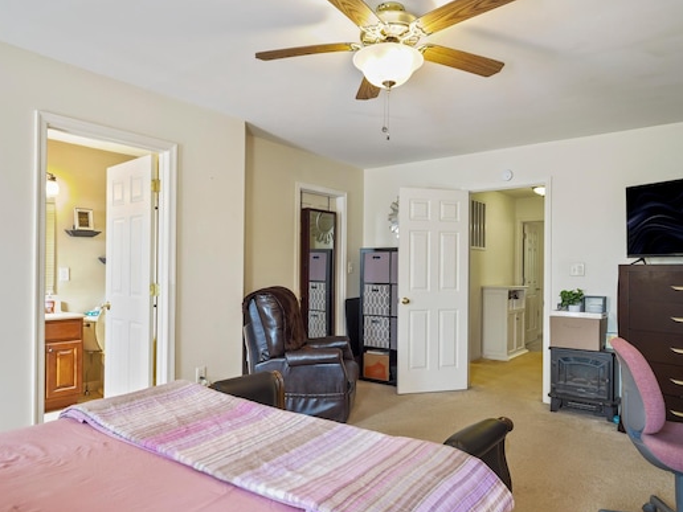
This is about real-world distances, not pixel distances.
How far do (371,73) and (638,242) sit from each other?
2819 mm

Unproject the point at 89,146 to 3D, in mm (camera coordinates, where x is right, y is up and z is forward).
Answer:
(-2390, 1036, 4356)

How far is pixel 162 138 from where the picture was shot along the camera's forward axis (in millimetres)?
3236

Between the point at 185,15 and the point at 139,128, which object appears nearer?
the point at 185,15

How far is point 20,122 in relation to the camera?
2.57 meters

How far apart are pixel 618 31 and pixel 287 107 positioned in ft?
7.04

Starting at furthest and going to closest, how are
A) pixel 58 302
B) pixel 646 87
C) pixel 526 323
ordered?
pixel 526 323
pixel 58 302
pixel 646 87

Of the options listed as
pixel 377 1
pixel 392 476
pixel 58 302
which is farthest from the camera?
pixel 58 302

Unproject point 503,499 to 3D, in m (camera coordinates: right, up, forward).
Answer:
(0.48, -0.72, 1.30)

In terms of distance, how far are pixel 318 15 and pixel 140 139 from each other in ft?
5.17

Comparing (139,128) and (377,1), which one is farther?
(139,128)

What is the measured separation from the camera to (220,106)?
3460mm

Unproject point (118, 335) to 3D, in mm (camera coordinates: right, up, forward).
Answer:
(-1760, -631, 3558)

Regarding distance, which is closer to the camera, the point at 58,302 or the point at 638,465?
the point at 638,465

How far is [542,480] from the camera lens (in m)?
2.61

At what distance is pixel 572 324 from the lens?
3921 mm

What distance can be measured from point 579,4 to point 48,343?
4.29m

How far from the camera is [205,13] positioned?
2211 mm

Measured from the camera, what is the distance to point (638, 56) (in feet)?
8.47

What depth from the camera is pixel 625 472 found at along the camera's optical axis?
2.71 m

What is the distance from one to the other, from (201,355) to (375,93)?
2.27 m

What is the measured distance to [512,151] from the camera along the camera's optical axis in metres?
4.59

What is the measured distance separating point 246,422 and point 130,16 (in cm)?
199
